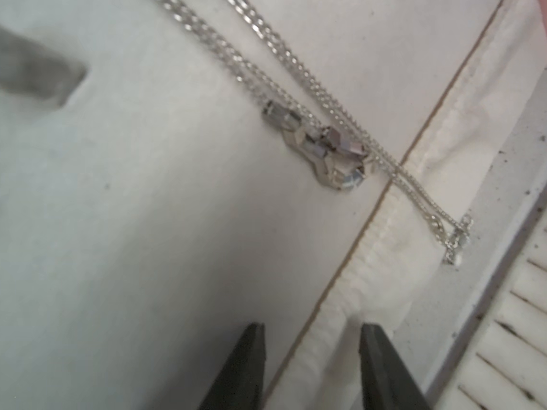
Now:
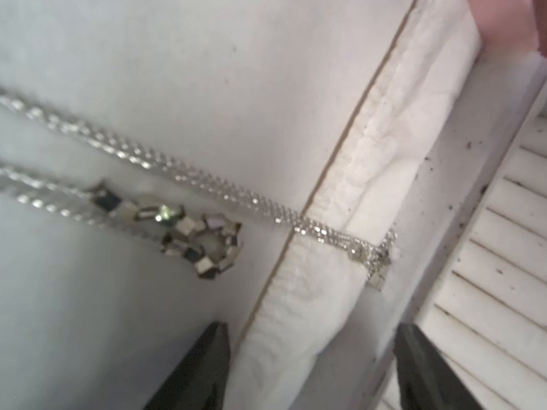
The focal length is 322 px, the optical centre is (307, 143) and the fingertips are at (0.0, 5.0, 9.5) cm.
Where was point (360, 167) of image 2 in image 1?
[447, 135]
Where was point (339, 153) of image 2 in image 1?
[434, 118]
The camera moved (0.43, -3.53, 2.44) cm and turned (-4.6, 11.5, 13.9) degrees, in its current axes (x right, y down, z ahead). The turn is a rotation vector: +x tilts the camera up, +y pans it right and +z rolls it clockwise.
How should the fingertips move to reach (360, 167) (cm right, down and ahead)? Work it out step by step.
Match in image 1: (447, 135)
Lens distortion: small
Corrected for the turn = (447, 135) rotated by (4.6, -11.5, -13.9) degrees = (368, 86)
Disparity in y = 86 - 167 = -81 px
Pixels from centre = 86 - 143 = -57 px
Depth = (focal length * move down - pixels from centre * move ahead) / disparity = (322 * (-3.53) - (-57) * 2.44) / (-81) = (-1136.66 - (-139.08)) / (-81) = -997.58 / (-81) = 12.3 cm
Right of the camera = (x - centre x) * depth / focal length = (360 - 307) * 12.3 / 322 = 2.0 cm
Down from the camera = (y - centre y) * depth / focal length = (167 - 143) * 12.3 / 322 = 0.9 cm
From the fingertips = (right, down, depth) - fingertips = (2.0, 0.9, 12.3) - (0.0, 5.0, 9.5) = (2.0, -4.1, 2.8) cm
If I closed now, would that point be between the fingertips? no
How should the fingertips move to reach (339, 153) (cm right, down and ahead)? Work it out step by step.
Match in image 1: (434, 118)
Lens distortion: small
Corrected for the turn = (434, 118) rotated by (4.6, -11.5, -13.9) degrees = (353, 73)
Disparity in y = 73 - 153 = -80 px
Pixels from centre = 73 - 143 = -70 px
Depth = (focal length * move down - pixels from centre * move ahead) / disparity = (322 * (-3.53) - (-70) * 2.44) / (-80) = (-1136.66 - (-170.8)) / (-80) = -965.86 / (-80) = 12.1 cm
Right of the camera = (x - centre x) * depth / focal length = (339 - 307) * 12.1 / 322 = 1.2 cm
Down from the camera = (y - centre y) * depth / focal length = (153 - 143) * 12.1 / 322 = 0.4 cm
From the fingertips = (right, down, depth) - fingertips = (1.2, 0.4, 12.1) - (0.0, 5.0, 9.5) = (1.2, -4.6, 2.6) cm
If I closed now, would that point be between the fingertips? no
